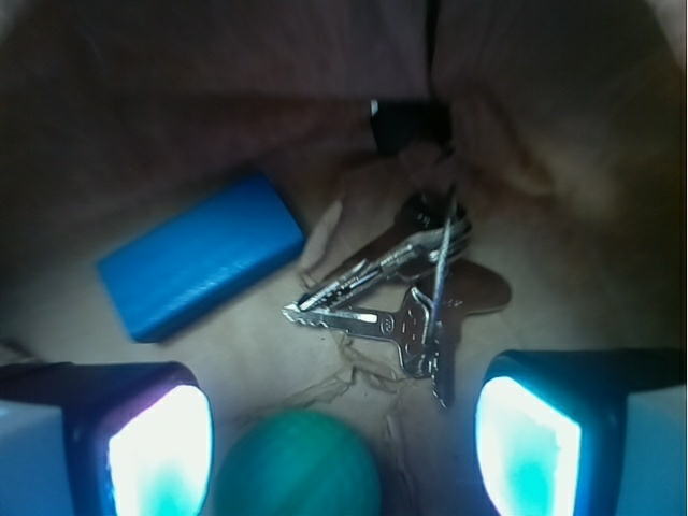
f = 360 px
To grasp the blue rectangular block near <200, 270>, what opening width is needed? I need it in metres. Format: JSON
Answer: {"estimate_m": 0.032}
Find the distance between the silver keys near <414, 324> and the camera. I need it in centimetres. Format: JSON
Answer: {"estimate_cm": 11.6}
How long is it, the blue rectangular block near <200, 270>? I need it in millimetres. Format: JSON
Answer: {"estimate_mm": 62}
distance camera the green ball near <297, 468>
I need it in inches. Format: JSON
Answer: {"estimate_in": 3.1}
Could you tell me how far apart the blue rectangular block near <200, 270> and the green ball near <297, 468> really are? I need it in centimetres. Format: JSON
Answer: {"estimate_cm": 6.3}
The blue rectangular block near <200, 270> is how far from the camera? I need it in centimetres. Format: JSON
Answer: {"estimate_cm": 11.0}
